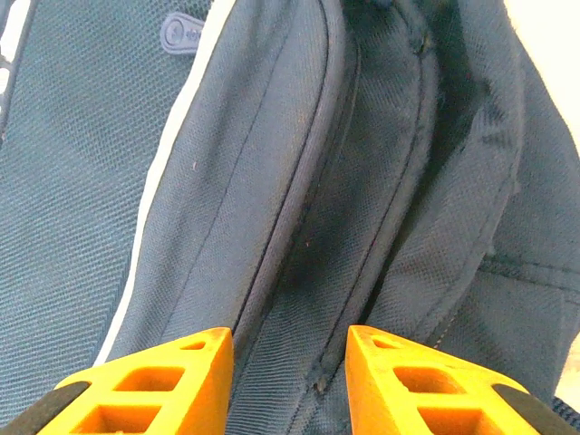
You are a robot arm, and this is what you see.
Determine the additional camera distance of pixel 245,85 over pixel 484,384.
about 39 millimeters
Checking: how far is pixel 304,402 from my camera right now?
about 104 millimeters
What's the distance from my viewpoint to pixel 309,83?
about 87 millimeters
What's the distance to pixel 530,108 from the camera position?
about 102 millimeters
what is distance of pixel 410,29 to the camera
about 97 millimeters
